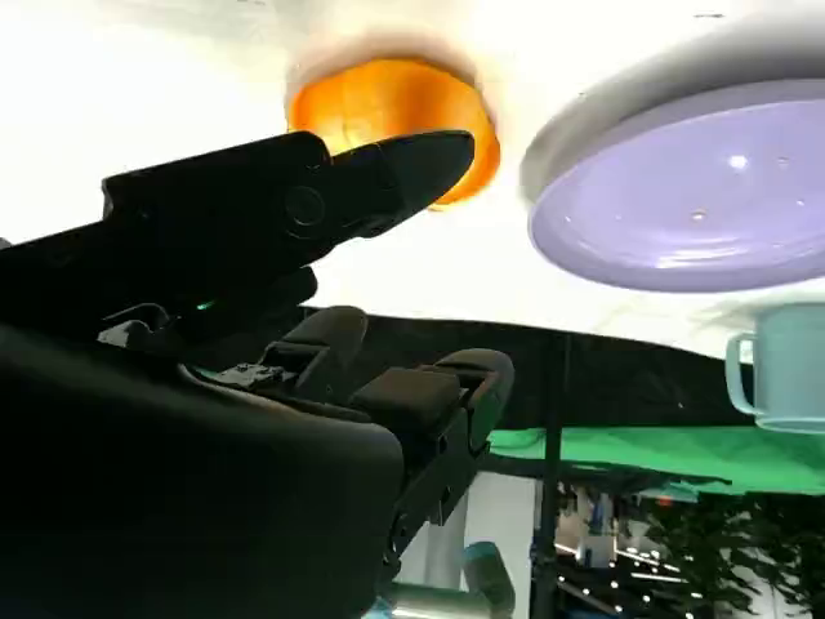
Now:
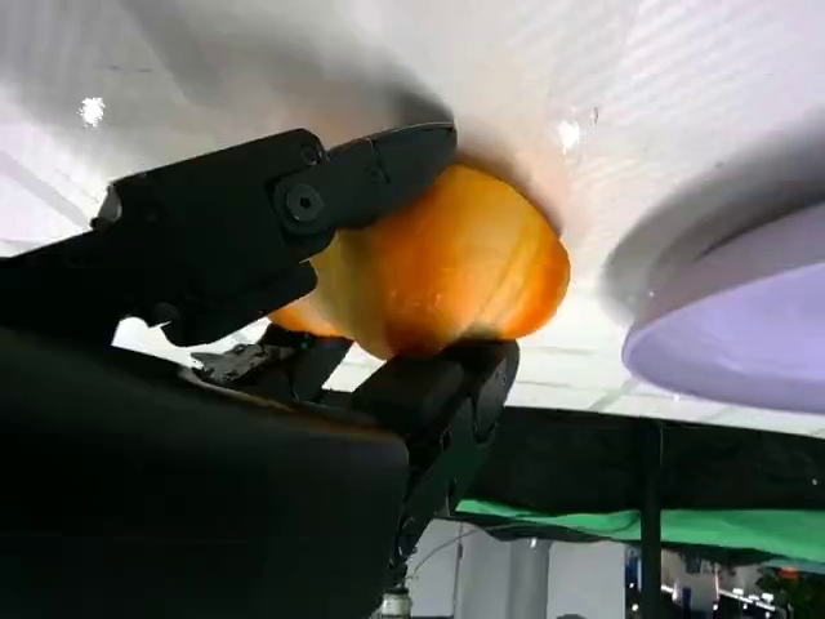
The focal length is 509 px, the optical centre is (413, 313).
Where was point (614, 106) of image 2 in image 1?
[529, 49]
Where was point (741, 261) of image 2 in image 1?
[595, 148]
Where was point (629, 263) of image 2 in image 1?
[538, 166]
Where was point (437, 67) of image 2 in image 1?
[432, 15]
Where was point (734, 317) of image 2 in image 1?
[603, 212]
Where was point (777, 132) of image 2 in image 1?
[615, 74]
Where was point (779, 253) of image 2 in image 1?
[612, 141]
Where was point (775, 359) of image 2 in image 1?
[631, 249]
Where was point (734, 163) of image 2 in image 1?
[595, 92]
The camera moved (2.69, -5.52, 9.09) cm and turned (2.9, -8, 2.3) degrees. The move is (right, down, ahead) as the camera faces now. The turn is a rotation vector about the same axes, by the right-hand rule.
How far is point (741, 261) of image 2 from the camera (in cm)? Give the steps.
Same point in image 1: (595, 148)
Lens distortion: small
Without the rotation = (595, 148) rotated by (-2.9, 8, -2.3) degrees = (669, 158)
Shift in y = 158 − 261 = -103 px
Pixels from centre = 158 − 313 = -155 px
Depth = (focal length × move down − pixels from centre × move ahead) ÷ shift = (509 × (-5.52) − (-155) × 9.09) ÷ (-103) = (-2809.68 − (-1408.95)) ÷ (-103) = -1400.73 ÷ (-103) = 13.6 cm
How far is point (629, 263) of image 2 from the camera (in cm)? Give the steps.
Same point in image 1: (538, 166)
Lens distortion: small
Without the rotation = (538, 166) rotated by (-2.9, 8, -2.3) degrees = (608, 181)
Shift in y = 181 − 263 = -82 px
Pixels from centre = 181 − 313 = -132 px
Depth = (focal length × move down − pixels from centre × move ahead) ÷ shift = (509 × (-5.52) − (-132) × 9.09) ÷ (-82) = (-2809.68 − (-1199.88)) ÷ (-82) = -1609.8 ÷ (-82) = 19.6 cm
